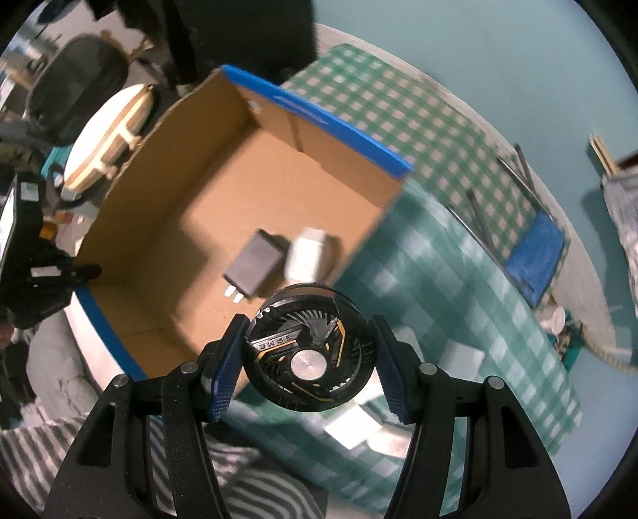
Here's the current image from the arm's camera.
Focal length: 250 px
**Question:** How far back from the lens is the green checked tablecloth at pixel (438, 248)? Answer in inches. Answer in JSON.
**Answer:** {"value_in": 10.3}

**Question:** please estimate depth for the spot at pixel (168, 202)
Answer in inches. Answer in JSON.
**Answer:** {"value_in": 10.7}

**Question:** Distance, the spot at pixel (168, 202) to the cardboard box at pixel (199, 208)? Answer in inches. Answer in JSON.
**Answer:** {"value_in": 1.7}

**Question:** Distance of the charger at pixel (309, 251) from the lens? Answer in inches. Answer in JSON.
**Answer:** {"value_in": 8.6}

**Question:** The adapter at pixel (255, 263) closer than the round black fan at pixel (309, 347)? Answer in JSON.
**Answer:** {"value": false}

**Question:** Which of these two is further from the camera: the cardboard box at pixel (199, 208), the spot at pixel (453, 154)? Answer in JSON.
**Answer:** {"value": "spot at pixel (453, 154)"}

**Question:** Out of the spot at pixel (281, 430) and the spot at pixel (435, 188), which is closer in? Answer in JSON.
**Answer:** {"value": "spot at pixel (281, 430)"}

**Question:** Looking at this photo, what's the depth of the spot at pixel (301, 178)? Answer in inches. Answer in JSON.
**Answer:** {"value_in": 11.0}

